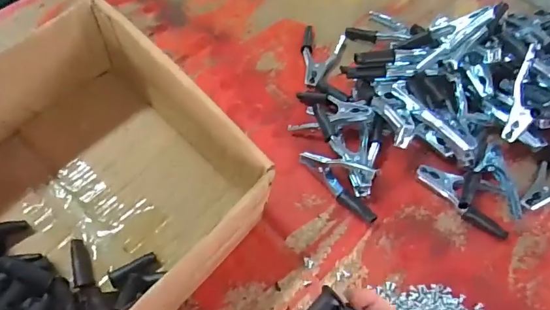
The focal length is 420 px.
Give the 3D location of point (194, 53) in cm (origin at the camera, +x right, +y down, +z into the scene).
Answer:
(-15.4, -19.4, 80.2)

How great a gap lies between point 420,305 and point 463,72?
36.1 centimetres

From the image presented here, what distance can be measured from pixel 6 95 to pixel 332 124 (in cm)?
44.8

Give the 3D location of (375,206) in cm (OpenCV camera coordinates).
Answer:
(14.9, 7.7, 62.1)

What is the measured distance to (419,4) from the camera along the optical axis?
0.872 meters

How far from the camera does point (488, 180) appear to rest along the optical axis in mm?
637

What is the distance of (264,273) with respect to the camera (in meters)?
0.579

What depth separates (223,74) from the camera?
2.546 ft

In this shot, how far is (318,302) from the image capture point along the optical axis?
29.1 cm

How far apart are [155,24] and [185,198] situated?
426 mm

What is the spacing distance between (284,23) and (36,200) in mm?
543

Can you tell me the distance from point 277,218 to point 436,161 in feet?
0.880

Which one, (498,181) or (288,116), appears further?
(288,116)

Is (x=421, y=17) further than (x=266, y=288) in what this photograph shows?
Yes

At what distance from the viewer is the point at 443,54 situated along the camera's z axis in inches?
24.80

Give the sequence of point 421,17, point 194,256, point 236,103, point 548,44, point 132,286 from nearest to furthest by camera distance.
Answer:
1. point 194,256
2. point 132,286
3. point 548,44
4. point 236,103
5. point 421,17

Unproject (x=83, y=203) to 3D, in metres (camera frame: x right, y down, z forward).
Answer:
(-0.265, 0.068, 0.582)

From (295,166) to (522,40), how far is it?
38.5 centimetres

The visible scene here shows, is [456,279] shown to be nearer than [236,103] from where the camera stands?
Yes

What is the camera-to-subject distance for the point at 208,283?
1.880 feet

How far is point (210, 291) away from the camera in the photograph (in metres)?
0.567

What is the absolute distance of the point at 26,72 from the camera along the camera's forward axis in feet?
1.739

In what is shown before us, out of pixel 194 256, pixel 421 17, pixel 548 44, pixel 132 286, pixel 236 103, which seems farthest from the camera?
pixel 421 17
